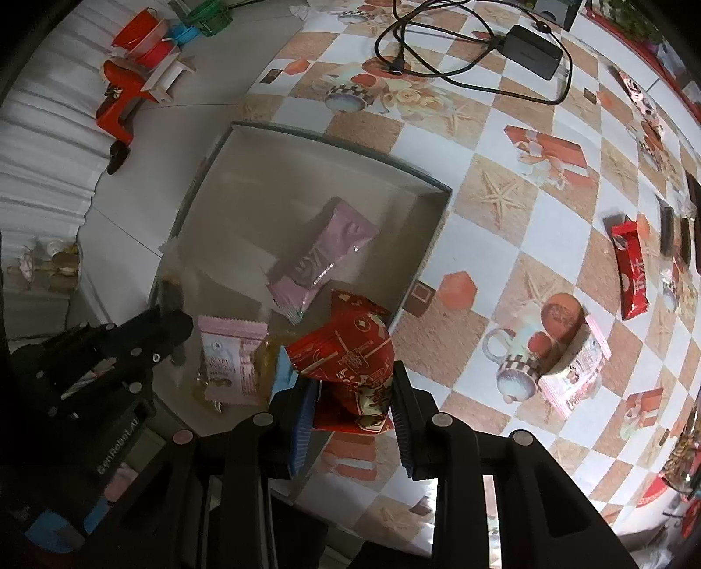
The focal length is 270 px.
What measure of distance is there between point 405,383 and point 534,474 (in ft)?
0.190

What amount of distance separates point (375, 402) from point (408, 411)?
22 millimetres

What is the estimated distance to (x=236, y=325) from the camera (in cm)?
20.0

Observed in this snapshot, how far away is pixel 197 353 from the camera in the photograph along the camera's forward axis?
0.242 meters

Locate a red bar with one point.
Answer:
(631, 272)

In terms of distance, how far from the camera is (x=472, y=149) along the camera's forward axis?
0.195m

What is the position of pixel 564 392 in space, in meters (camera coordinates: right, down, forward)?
(0.178, 0.079, 0.167)

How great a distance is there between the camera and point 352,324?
0.110 metres

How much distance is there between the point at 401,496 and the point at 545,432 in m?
0.152

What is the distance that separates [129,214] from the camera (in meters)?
0.524

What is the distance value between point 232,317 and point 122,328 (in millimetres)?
117

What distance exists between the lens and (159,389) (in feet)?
0.784

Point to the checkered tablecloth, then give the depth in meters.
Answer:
[504, 245], 0.193 meters

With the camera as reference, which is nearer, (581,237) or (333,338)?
(333,338)

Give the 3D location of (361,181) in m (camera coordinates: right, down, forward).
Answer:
(0.007, -0.098, 0.212)

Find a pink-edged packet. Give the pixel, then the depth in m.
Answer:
(578, 368), 0.161 m

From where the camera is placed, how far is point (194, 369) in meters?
0.242

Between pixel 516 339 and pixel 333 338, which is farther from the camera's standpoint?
pixel 516 339

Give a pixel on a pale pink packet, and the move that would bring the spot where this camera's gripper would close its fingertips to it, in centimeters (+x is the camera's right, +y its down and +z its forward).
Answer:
(230, 359), offset (-9.8, 1.2, 6.7)

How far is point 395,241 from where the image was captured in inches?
8.17

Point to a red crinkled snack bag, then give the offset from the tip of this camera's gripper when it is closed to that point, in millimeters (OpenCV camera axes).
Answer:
(346,350), offset (-4, -17, -26)
